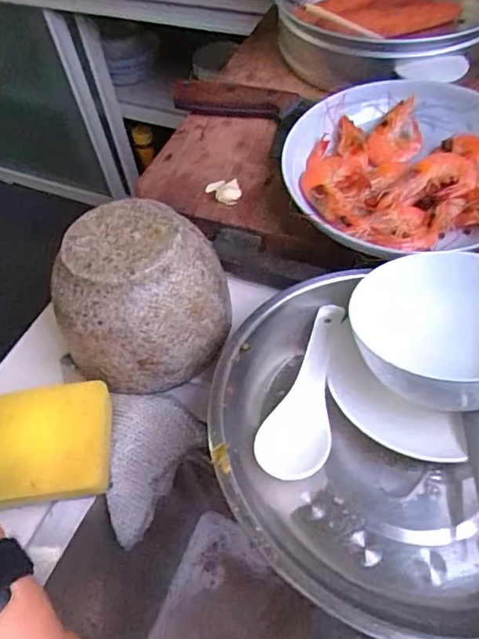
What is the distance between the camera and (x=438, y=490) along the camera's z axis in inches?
12.21

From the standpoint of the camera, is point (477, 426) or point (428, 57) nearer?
point (477, 426)

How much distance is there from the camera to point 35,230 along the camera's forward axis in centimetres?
175.2

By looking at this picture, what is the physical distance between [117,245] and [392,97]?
0.279 meters

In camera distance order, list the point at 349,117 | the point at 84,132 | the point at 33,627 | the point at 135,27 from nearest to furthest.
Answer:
the point at 33,627 → the point at 349,117 → the point at 135,27 → the point at 84,132

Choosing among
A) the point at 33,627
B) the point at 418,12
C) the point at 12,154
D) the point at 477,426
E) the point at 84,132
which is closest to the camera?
the point at 33,627

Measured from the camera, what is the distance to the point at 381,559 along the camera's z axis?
28.7cm

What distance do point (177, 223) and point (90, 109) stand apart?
1.219m

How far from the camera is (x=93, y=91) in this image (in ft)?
4.406

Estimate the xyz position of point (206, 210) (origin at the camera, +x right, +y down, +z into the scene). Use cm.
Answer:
(-2.9, -9.6, 45.4)

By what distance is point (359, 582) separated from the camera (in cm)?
26.8

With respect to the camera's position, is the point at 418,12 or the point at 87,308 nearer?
the point at 87,308

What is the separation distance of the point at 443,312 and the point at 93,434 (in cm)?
23.7

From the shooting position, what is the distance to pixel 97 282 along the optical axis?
0.323 meters

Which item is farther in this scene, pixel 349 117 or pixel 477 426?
pixel 349 117

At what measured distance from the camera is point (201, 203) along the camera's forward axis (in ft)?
1.501

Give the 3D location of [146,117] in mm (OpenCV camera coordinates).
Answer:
(-237, -516, 1303)

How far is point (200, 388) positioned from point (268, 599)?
24.5cm

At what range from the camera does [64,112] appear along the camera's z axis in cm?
145.5

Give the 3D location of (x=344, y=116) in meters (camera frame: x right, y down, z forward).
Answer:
(0.094, -0.182, 0.456)

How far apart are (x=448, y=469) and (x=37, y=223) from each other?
1684 millimetres

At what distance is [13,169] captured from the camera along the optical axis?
1.687 meters

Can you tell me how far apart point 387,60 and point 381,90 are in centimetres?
4.3
